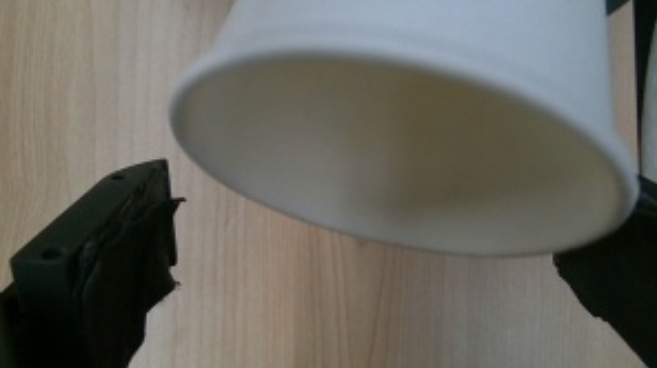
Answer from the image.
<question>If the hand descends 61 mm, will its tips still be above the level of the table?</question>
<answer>yes</answer>
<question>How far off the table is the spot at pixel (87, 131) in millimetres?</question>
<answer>0</answer>
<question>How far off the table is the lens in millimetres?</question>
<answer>208</answer>
